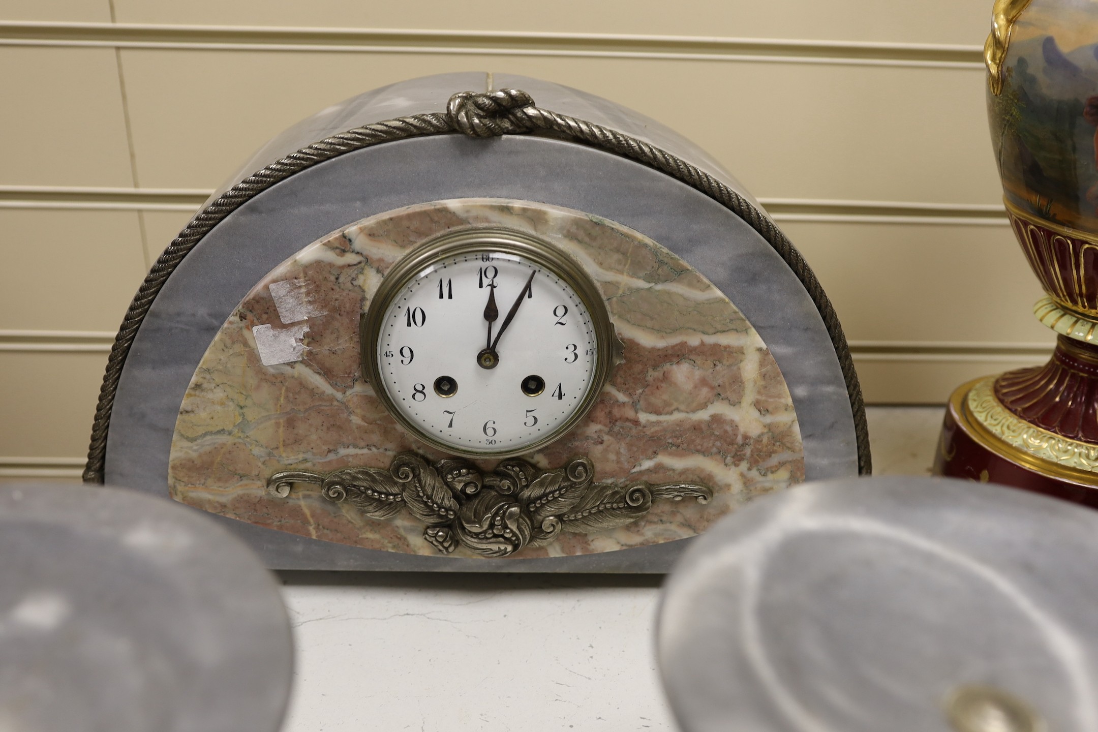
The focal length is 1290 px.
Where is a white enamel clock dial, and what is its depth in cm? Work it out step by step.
Pixel: (489, 348)
Endpoints: (364, 355), (605, 341)
Size in pixels = sqrt((605 - 364)^2 + (355 - 341)^2) = 241 px
Real size: about 10.2 cm
Depth = focal length * real size / size in pixels = 1290 * 10.2 / 241 = 54.6 cm
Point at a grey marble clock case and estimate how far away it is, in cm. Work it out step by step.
Pixel: (468, 177)
Endpoints: (149, 308), (781, 259)
Size in pixels = sqrt((781 - 149)^2 + (308 - 259)^2) = 634 px
Real size: about 27.2 cm
Depth = focal length * real size / size in pixels = 1290 * 27.2 / 634 = 55.3 cm
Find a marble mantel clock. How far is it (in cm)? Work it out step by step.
Pixel: (480, 342)
Endpoints: (112, 354), (842, 337)
Size in pixels = sqrt((842 - 112)^2 + (354 - 337)^2) = 730 px
Real size: about 31.6 cm
Depth = focal length * real size / size in pixels = 1290 * 31.6 / 730 = 55.8 cm
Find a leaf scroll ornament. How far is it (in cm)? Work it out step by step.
Pixel: (491, 498)
Endpoints: (267, 488), (705, 501)
Size in pixels = sqrt((705 - 267)^2 + (501 - 488)^2) = 438 px
Real size: about 19.7 cm
Depth = focal length * real size / size in pixels = 1290 * 19.7 / 438 = 58.0 cm
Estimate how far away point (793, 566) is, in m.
0.404
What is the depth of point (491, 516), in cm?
57.9
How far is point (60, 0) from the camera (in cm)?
72.2
